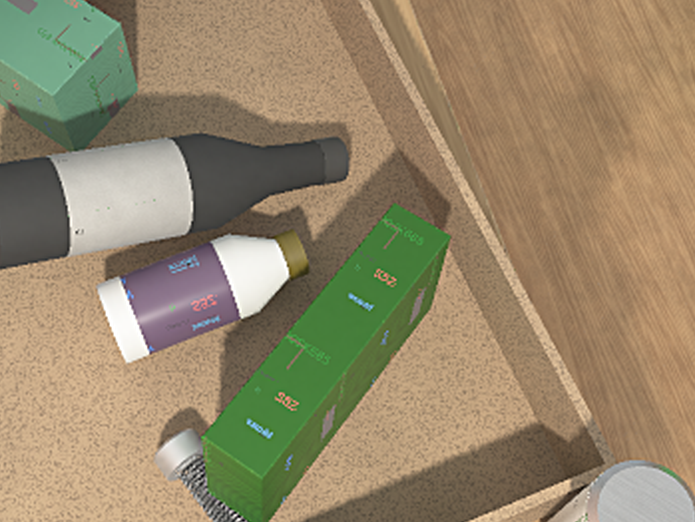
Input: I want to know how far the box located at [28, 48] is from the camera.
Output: approx. 66.9 cm
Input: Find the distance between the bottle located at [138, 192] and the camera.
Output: approx. 61.8 cm
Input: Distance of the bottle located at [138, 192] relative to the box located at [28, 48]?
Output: approx. 13.1 cm
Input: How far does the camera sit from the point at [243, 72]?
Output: approx. 75.6 cm
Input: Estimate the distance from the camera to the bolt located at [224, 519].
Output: approx. 60.7 cm
